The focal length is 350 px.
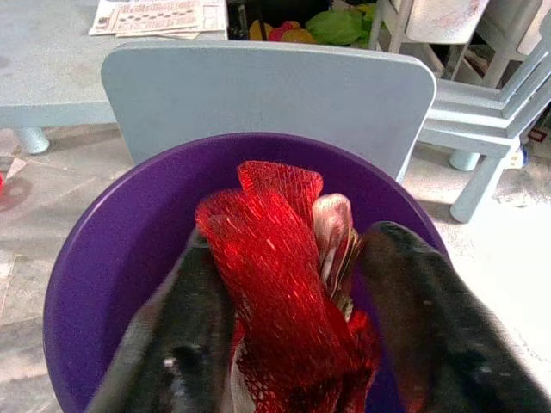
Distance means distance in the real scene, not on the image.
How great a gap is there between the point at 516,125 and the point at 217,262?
3.425 ft

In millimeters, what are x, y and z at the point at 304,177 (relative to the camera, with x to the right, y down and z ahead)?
(7, -8, 100)

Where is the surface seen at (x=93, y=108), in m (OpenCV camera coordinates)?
(-0.322, -0.172, 0.609)

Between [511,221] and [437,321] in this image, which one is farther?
[511,221]

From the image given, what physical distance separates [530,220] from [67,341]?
4.146 feet

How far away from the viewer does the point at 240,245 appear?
0.07 meters

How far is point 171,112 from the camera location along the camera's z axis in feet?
1.35

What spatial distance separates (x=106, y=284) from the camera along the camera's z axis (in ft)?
0.97

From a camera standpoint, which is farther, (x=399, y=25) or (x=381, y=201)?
(x=399, y=25)

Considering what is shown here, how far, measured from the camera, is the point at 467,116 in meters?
0.97

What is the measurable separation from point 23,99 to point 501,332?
76.0cm

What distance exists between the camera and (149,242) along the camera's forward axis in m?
0.34

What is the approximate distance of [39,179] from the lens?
1.11 m

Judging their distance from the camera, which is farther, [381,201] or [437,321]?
[381,201]

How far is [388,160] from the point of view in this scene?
44.7cm

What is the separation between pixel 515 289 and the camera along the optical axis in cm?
92.8

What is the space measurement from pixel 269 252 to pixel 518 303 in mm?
1058

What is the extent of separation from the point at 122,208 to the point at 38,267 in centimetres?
79.2

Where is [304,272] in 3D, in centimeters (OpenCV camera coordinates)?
(0.6, 1.4, 7.7)

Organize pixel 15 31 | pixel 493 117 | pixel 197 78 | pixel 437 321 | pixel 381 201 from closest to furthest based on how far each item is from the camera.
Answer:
pixel 437 321 < pixel 381 201 < pixel 197 78 < pixel 15 31 < pixel 493 117

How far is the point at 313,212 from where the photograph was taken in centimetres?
8.9

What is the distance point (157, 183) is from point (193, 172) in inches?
1.44

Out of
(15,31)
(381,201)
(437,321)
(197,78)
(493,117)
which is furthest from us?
(493,117)
